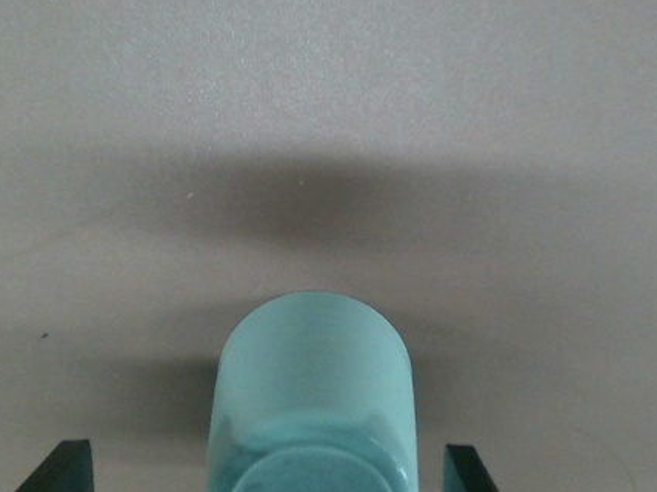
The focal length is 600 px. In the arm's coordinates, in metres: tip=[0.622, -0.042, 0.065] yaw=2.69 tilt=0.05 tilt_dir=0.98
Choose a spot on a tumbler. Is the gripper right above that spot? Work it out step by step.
Tumbler: at (310, 472)
Spot straight below the gripper: (273, 458)
Gap right in the image ≈ 0.010 m
Gap up in the image ≈ 0.006 m, ignoring height (the point only appears below the landing spot because of the viewpoint)
Image right, in the arm's axes = (cos(yaw), sin(yaw)) = (cos(2.69), sin(2.69)) = (-0.900, 0.436)
Image up, in the arm's axes = (-sin(yaw), cos(yaw)) = (-0.436, -0.900)
Move = gap right * image right + gap up * image up = 0.010 * (-0.900, 0.436) + 0.006 * (-0.436, -0.900) = (-0.012, -0.001) m
New position = tip + move = (0.622, -0.042) + (-0.012, -0.001) = (0.610, -0.043) m
Length of the move = sqrt((-0.012)^2 + (-0.001)^2) = 0.012 m
Lined up (within 0.02 m)? 0.012 < 0.02, so yes
